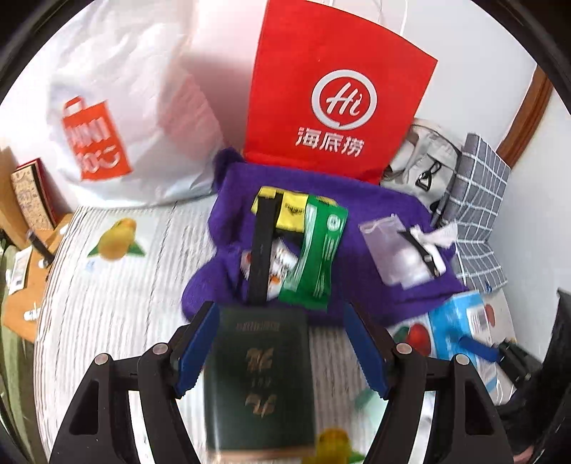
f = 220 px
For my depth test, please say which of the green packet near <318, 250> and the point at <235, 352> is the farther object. The green packet near <318, 250>
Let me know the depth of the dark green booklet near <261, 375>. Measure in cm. About 13.1 cm
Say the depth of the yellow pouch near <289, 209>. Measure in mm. About 274 mm
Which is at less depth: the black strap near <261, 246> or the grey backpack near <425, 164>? The black strap
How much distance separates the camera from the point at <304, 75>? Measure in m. About 0.192 m
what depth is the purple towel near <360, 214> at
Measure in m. About 0.328 m
